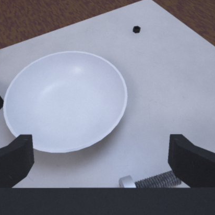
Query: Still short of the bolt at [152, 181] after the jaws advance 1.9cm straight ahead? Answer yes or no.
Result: yes
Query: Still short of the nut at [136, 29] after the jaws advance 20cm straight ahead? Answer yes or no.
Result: yes
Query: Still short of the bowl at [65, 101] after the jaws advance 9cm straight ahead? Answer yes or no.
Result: yes
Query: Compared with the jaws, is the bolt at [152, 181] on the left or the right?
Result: right
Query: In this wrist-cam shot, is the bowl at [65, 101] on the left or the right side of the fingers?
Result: left
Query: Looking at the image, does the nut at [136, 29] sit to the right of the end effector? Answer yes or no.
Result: yes
